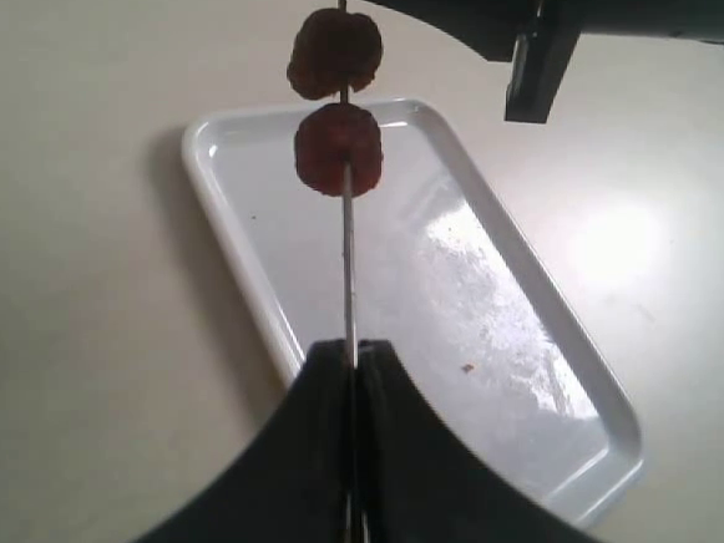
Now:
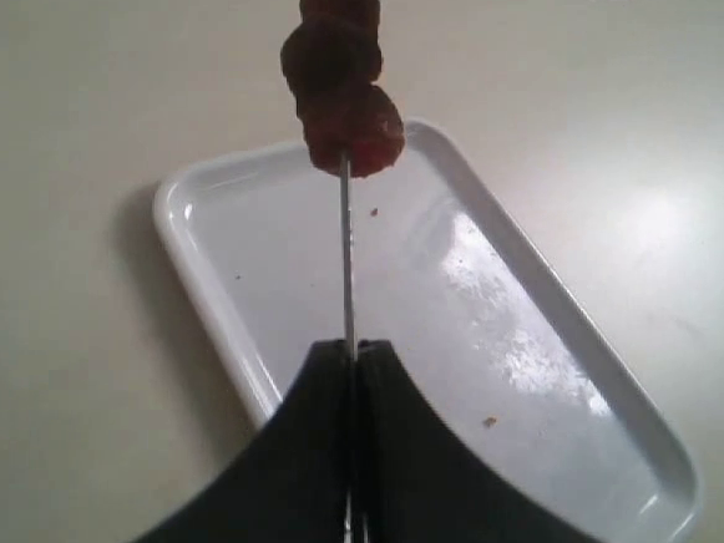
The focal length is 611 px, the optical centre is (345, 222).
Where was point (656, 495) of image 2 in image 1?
[606, 447]
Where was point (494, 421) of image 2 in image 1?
[471, 368]
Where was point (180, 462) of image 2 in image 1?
[197, 368]
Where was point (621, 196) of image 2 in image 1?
[594, 192]
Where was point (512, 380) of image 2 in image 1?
[489, 336]
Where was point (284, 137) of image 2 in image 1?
[295, 100]
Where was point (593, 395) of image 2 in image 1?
[558, 358]
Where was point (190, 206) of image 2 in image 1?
[214, 147]
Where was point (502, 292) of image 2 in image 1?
[484, 260]
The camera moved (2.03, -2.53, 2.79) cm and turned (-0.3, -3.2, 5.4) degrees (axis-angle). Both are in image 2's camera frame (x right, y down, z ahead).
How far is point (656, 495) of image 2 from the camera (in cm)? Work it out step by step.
In image 1: (606, 447)
Lens distortion: small
With the camera's turn undone = (606, 447) rotated by (0.3, 3.2, -5.4) degrees = (667, 422)
Disparity in y = 422 - 495 = -73 px
Pixels from centre = 422 - 222 = 200 px
Depth = (focal length · move down - pixels from centre · move ahead) / disparity = (611 · (-2.53) - 200 · 2.79) / (-73) = (-1545.83 - 558) / (-73) = -2103.83 / (-73) = 28.8 cm
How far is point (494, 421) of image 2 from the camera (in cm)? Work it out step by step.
In image 1: (471, 368)
Lens distortion: small
With the camera's turn undone = (471, 368) rotated by (0.3, 3.2, -5.4) degrees = (520, 352)
Disparity in y = 352 - 421 = -69 px
Pixels from centre = 352 - 222 = 130 px
Depth = (focal length · move down - pixels from centre · move ahead) / disparity = (611 · (-2.53) - 130 · 2.79) / (-69) = (-1545.83 - 362.7) / (-69) = -1908.53 / (-69) = 27.7 cm
